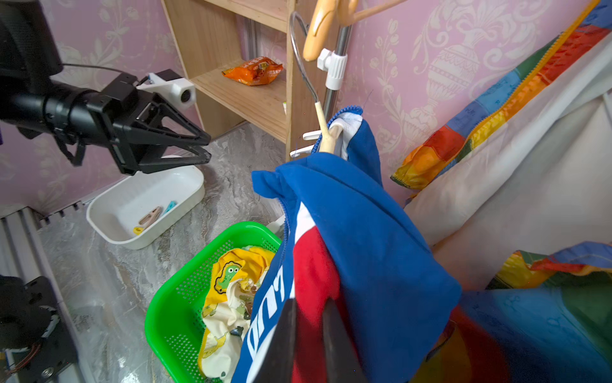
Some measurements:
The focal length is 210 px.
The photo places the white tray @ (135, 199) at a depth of 594 mm.
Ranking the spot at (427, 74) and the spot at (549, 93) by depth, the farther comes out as the spot at (427, 74).
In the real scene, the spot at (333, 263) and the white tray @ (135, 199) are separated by 697 mm, point to point.
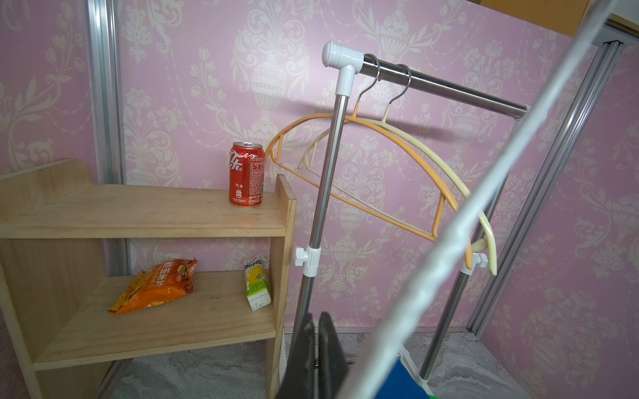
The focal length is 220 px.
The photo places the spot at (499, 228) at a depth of 776 mm.
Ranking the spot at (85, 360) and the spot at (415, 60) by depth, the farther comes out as the spot at (415, 60).
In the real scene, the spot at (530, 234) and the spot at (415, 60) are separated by 678 mm, point to point.
